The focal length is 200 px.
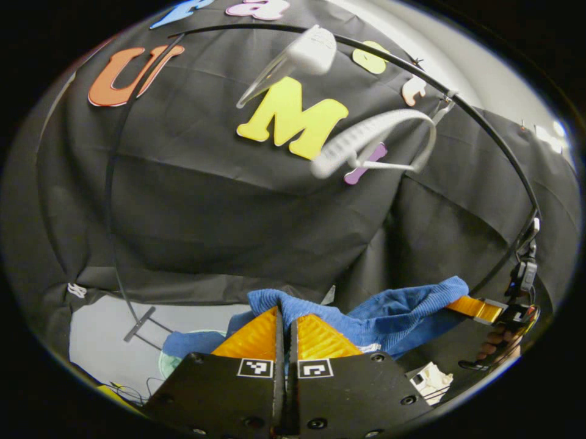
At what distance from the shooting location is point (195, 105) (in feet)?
1.35

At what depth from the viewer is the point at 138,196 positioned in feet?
1.66

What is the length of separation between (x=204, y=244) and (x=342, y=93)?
2.825 ft

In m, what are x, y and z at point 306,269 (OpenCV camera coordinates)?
(0.073, 0.298, 0.998)

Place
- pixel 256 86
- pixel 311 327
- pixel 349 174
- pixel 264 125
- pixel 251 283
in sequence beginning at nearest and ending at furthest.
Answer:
1. pixel 311 327
2. pixel 256 86
3. pixel 264 125
4. pixel 349 174
5. pixel 251 283

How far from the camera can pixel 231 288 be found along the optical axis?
0.96 meters

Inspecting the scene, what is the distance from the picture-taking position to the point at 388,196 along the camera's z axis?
921 millimetres

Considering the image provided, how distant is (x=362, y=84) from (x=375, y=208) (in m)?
0.67

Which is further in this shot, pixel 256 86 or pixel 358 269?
pixel 358 269

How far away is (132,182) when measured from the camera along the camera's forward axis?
0.47 m

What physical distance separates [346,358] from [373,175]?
3.114 feet

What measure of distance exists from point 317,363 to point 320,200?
796 millimetres

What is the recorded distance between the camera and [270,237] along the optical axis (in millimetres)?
863

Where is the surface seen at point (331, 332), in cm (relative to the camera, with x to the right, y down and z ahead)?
(2.4, 7.9, 10.0)

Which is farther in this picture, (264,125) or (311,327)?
(264,125)

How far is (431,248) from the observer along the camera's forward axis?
2.497ft

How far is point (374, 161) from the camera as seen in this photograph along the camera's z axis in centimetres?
79.8

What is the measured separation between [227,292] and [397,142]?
1.26 meters

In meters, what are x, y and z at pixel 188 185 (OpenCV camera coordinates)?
(-0.342, -0.128, 0.566)

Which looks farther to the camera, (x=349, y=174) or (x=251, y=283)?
(x=251, y=283)

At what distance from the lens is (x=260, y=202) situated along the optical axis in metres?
0.72

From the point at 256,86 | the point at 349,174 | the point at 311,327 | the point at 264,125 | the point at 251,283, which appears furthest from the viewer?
the point at 251,283

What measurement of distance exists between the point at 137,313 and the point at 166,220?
2.192 ft
